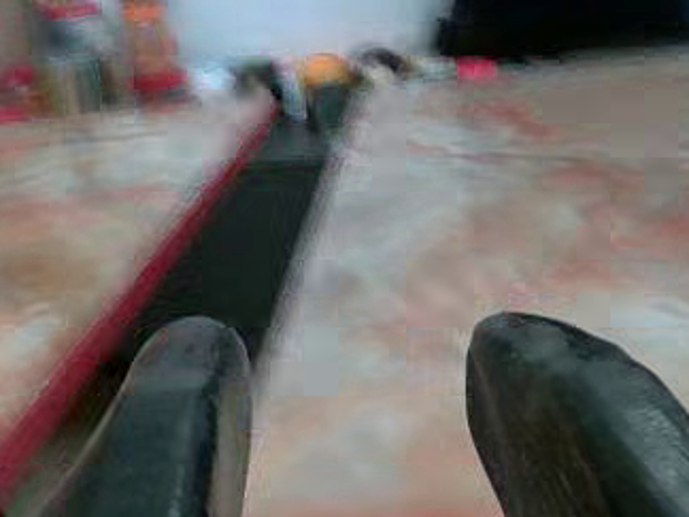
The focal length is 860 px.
Range to the surface at (534, 279) in cm? 44.1 cm
10 cm — is the surface at (186, 494) closer than that to the camera? yes
distance from camera to the surface at (5, 437) in cm? 34.9 cm
How far do you reckon the surface at (226, 330) is from the surface at (534, 279) in cm? 36.3 cm
